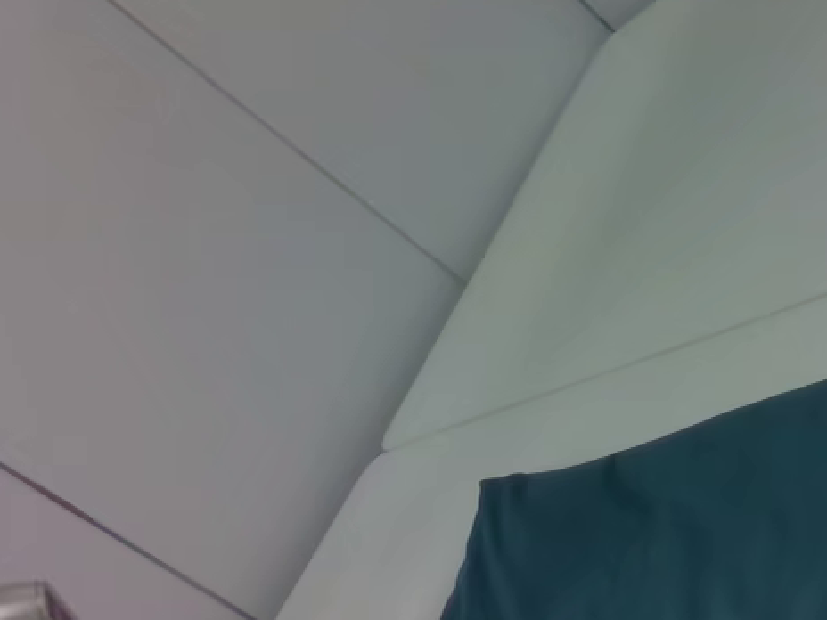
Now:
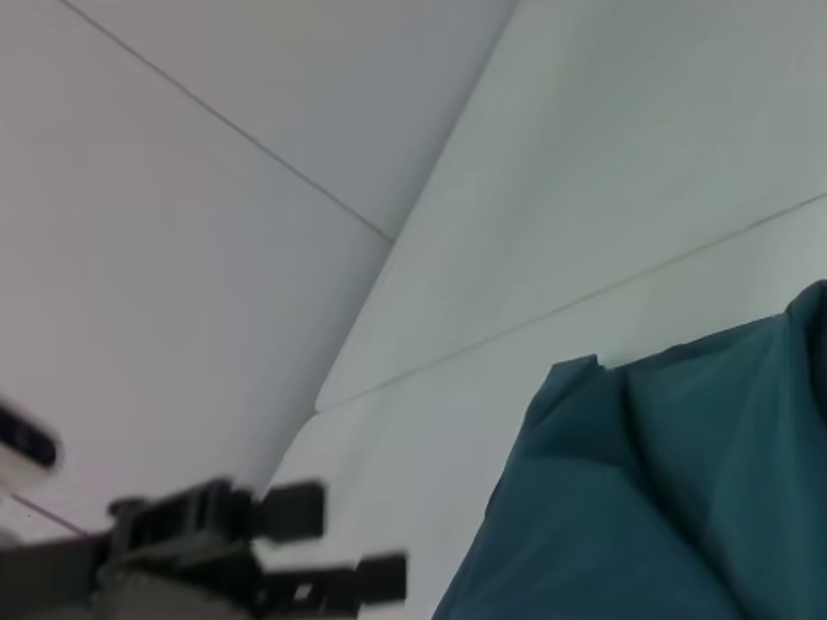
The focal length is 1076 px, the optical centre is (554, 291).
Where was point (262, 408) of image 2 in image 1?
[330, 443]
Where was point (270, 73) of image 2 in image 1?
[353, 115]
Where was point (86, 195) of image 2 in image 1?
[173, 227]
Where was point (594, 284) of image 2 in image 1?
[670, 340]
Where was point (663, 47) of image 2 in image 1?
[745, 105]
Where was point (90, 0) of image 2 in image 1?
[186, 40]
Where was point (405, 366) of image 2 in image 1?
[474, 409]
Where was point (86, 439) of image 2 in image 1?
[160, 465]
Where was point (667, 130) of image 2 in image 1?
[748, 190]
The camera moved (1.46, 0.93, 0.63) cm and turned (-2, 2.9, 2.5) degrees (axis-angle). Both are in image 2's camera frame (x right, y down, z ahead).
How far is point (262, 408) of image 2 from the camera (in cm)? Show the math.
Match in image 1: (330, 443)
Lens distortion: small
Corrected for the turn = (330, 443) rotated by (2, -2.9, -2.5) degrees = (280, 417)
Disparity in x = 280 - 262 = 18 px
Pixels from centre = 280 - 554 = -274 px
Depth = (focal length · move right - pixels from centre · move ahead) / disparity = (1076 · 1.46 - (-274) · 0.63) / 18 = (1570.96 - (-172.62)) / 18 = 1743.58 / 18 = 96.9 cm
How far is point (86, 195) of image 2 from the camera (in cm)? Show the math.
Match in image 1: (173, 227)
Lens distortion: small
Corrected for the turn = (173, 227) rotated by (2, -2.9, -2.5) degrees = (106, 206)
Disparity in x = 106 - 86 = 20 px
Pixels from centre = 106 - 554 = -448 px
Depth = (focal length · move right - pixels from centre · move ahead) / disparity = (1076 · 1.46 - (-448) · 0.63) / 20 = (1570.96 - (-282.24)) / 20 = 1853.2 / 20 = 92.7 cm
